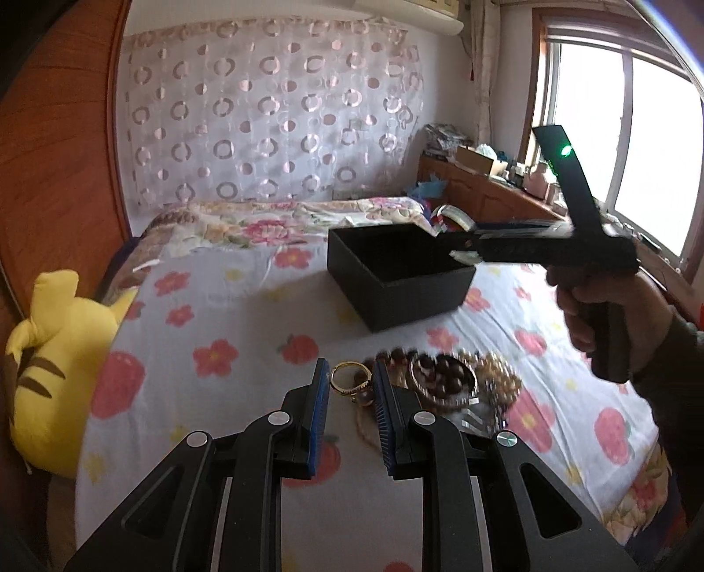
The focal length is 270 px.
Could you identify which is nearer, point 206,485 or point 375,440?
point 206,485

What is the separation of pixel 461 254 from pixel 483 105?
2196 millimetres

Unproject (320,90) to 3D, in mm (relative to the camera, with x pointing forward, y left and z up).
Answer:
(1500, 217, 1489)

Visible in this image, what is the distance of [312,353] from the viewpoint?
9.33 inches

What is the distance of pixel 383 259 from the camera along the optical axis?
0.356m

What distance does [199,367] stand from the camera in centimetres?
20.7

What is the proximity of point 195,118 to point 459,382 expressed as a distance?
208.6 cm

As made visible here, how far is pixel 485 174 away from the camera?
1.516 m

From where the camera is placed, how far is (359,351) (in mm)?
244

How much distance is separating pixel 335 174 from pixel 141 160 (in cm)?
153.7

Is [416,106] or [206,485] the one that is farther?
[416,106]

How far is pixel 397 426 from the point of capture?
7.7cm

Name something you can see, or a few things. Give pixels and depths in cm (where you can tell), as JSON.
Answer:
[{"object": "yellow striped plush toy", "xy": [57, 365]}, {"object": "gold ring", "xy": [348, 381]}, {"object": "open black box", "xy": [398, 275]}, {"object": "cluttered wooden cabinet", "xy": [489, 189], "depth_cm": 147.9}]

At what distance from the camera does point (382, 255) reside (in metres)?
0.353

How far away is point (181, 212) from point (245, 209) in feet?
1.065

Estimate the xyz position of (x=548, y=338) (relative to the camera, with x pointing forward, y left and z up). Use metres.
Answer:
(0.279, -0.254, -0.050)

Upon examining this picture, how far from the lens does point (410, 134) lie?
1.889 m

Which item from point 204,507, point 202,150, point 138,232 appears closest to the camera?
point 204,507
